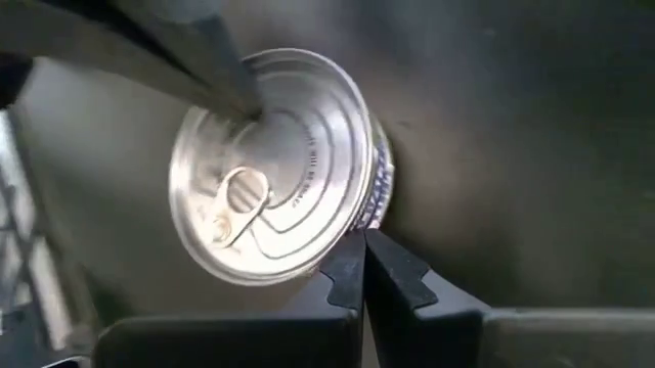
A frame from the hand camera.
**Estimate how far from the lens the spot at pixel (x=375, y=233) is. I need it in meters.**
About 0.099m.

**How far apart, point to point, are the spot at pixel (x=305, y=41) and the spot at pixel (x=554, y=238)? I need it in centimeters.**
About 14.3cm.

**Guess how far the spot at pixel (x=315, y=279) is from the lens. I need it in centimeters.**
About 7.0cm.

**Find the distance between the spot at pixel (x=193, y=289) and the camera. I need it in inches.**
About 7.0in.

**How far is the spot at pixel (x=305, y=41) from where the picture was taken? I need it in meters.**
About 0.171m.

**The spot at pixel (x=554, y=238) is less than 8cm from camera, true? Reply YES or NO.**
NO.

